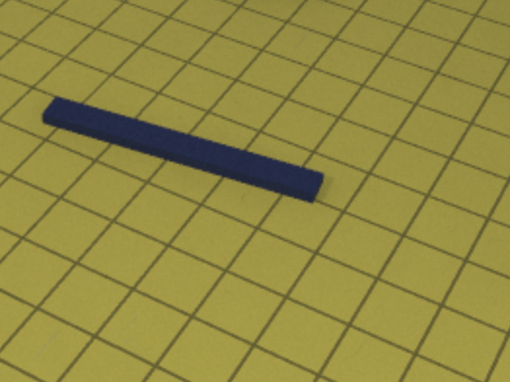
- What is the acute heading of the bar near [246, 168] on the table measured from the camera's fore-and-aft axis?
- 72°.
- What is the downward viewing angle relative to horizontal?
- 45°.
